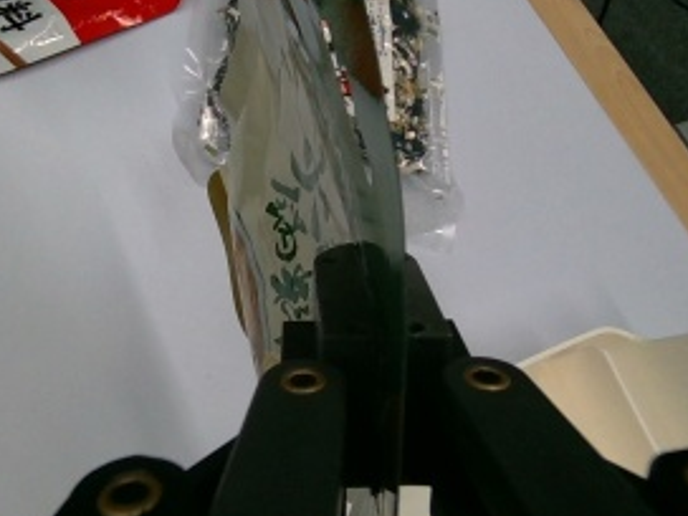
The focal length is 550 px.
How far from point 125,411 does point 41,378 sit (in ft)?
0.152

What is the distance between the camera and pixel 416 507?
0.297 meters

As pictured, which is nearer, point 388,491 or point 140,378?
point 388,491

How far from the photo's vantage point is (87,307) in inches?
11.53

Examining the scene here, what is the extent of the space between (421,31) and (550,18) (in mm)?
148

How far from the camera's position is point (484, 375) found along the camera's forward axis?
0.074m

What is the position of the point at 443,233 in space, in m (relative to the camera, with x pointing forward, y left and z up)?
(0.362, -0.064, 0.016)

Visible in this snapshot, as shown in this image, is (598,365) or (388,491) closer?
(388,491)

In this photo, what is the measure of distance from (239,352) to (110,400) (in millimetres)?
71

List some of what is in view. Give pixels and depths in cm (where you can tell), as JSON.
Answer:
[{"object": "tray", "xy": [663, 390], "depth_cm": 29.8}, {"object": "pouch", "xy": [304, 185]}]

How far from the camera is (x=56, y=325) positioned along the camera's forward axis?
0.286m

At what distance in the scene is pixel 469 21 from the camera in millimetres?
431

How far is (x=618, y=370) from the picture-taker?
319 mm

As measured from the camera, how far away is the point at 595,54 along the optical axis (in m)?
0.477

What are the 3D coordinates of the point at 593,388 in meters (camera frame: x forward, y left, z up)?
(0.328, -0.144, -0.076)

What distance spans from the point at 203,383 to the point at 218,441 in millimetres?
31

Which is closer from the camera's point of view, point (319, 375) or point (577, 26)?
point (319, 375)

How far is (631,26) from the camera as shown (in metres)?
1.494
